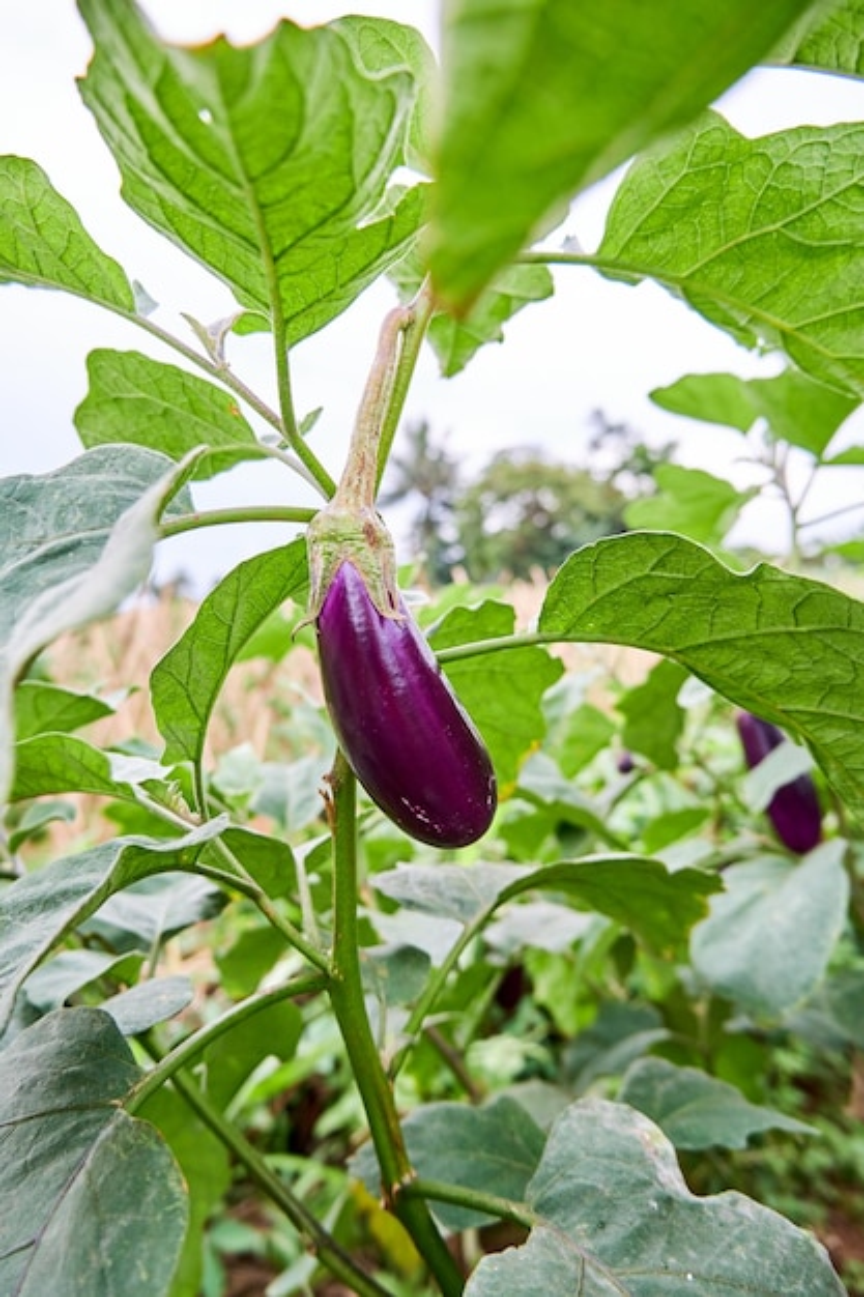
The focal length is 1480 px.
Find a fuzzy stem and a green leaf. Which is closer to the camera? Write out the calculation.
Fuzzy stem: pixel (278, 1192), depth ≈ 65.3 cm
Green leaf: pixel (643, 1225), depth ≈ 53.7 cm
Compare the depths: 53.7 < 65.3
Closer to the camera: green leaf
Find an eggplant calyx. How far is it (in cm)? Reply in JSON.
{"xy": [357, 550], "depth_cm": 49.5}
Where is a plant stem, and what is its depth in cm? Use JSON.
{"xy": [405, 371], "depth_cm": 54.1}
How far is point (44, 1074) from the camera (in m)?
0.53
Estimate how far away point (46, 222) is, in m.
0.55
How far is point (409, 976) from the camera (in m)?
0.70
